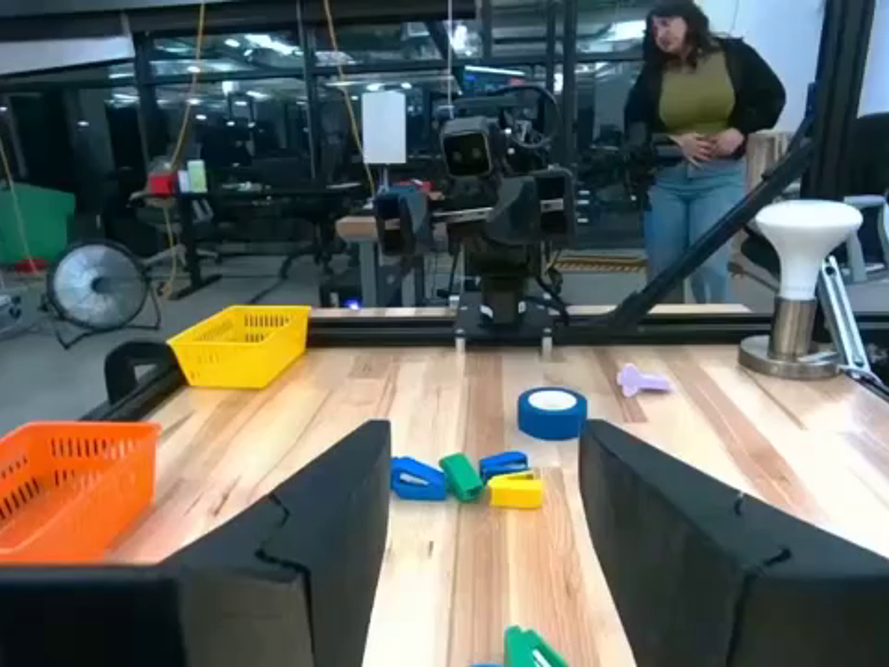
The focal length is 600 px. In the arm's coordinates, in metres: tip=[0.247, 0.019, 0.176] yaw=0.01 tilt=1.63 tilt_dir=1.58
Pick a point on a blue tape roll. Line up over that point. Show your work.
Blue tape roll: pixel (550, 406)
Going straight down, the gripper lands: below the image
Error right in the image ≈ 0.086 m
Error up in the image ≈ 0.391 m
Image right, in the arm's axes = (cos(yaw), sin(yaw)) = (cos(0.01), sin(0.01)) = (1.000, 0.010)
Image up, in the arm's axes = (-sin(yaw), cos(yaw)) = (-0.010, 1.000)
Move = error right × image right + error up × image up = 0.086 × (1.000, 0.010) + 0.391 × (-0.010, 1.000) = (0.082, 0.392) m
Goal = tip + move = (0.247, 0.019) + (0.082, 0.392) = (0.329, 0.411) m
Distance to move = √(0.082² + 0.392²) = 0.400 m
Lined up before moving (within 0.02 m)? 0.400 ≥ 0.02, so no
